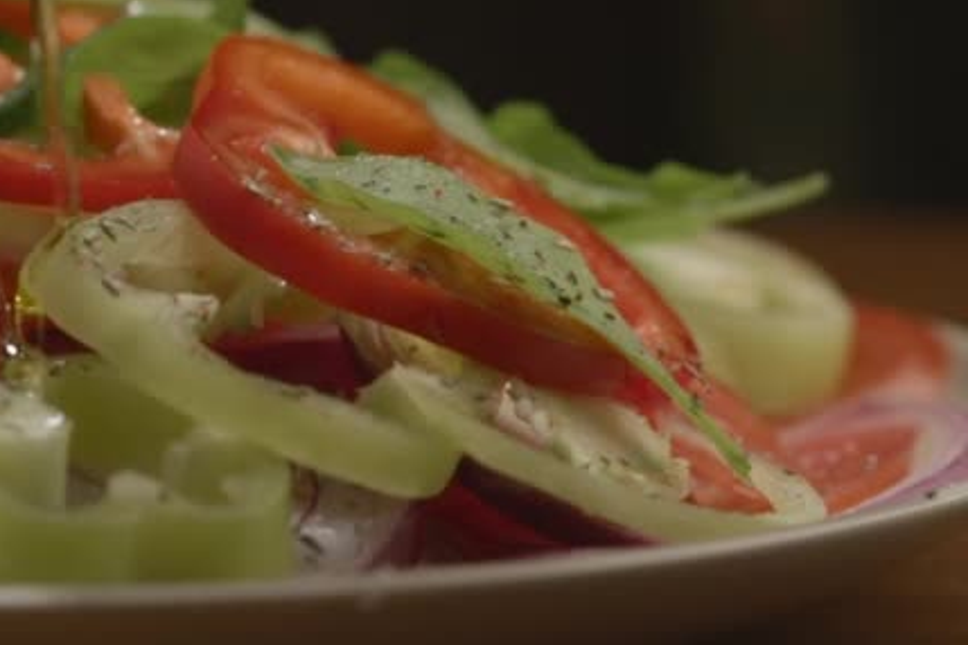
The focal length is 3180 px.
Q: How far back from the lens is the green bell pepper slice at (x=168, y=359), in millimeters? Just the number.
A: 356
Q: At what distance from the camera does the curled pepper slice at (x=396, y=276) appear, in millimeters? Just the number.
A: 375
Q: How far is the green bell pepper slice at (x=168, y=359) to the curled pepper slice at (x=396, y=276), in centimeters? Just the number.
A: 3.3
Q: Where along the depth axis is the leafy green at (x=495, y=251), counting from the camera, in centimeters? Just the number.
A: 37.8
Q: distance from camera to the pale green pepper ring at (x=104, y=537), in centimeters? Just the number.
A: 33.2
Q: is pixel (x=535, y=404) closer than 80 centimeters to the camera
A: Yes.
